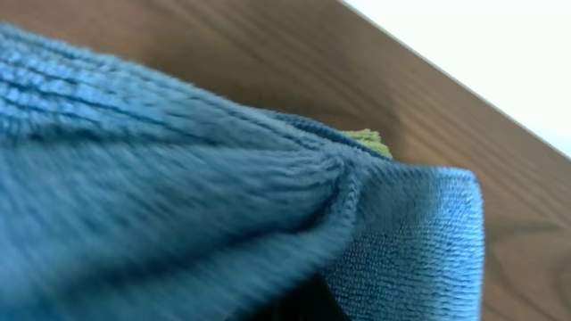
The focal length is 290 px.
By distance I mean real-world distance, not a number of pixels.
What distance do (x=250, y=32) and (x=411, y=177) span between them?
0.363 feet

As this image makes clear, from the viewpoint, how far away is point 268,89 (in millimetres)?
156

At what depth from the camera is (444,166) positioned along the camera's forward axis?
0.664ft

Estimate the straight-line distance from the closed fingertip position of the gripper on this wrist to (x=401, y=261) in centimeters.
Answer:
4.9

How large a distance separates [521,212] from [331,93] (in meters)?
0.189

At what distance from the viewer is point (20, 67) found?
112 mm

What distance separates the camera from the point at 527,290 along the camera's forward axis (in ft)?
0.726

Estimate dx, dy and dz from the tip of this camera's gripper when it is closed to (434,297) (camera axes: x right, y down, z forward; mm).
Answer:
(57, 18, 14)

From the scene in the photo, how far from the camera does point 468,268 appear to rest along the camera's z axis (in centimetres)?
11.1

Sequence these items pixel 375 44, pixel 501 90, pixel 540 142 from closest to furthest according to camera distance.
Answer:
pixel 375 44 → pixel 501 90 → pixel 540 142

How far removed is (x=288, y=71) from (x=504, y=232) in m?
0.203

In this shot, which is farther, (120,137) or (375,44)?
(375,44)

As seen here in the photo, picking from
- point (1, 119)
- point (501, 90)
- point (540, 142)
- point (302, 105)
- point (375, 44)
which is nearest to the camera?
point (1, 119)

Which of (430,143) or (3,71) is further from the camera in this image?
(430,143)

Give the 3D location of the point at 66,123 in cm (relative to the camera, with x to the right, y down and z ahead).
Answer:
(-8.7, -1.5, 11.3)

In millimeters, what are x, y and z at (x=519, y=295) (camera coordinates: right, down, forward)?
(176, 102, 217)

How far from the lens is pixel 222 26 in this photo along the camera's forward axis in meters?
0.150

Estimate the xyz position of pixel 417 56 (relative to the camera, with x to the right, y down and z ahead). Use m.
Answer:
(0.091, -0.073, 0.202)

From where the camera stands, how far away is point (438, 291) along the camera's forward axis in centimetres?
11.0

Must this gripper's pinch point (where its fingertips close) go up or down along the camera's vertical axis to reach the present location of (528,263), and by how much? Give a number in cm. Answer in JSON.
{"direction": "down", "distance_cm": 4.7}

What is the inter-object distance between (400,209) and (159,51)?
0.130 meters

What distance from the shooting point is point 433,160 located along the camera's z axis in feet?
0.651

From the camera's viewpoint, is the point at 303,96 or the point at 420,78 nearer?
the point at 303,96

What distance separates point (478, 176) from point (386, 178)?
134 mm

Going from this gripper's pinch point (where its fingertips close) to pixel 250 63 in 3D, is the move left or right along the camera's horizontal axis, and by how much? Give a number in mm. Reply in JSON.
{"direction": "left", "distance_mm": 19}

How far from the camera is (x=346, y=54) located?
179mm
